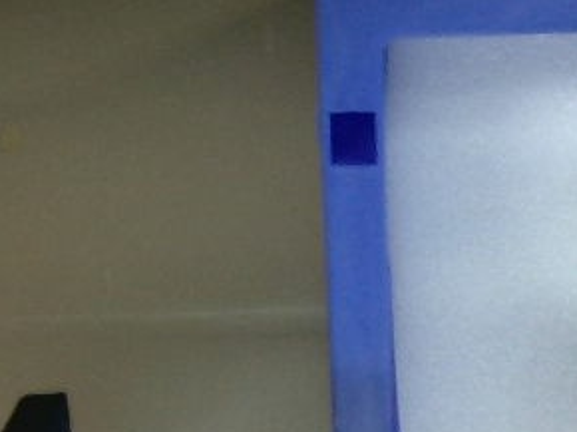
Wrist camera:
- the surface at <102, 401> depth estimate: 0.351 m
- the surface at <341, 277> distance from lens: 0.180 m
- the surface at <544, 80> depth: 0.287 m
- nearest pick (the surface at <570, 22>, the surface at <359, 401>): The surface at <570, 22>
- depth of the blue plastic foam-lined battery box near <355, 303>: 0.182 m
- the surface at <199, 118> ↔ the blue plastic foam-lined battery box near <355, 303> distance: 0.144 m
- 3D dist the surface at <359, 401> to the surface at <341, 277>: 0.027 m
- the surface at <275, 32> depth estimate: 0.298 m
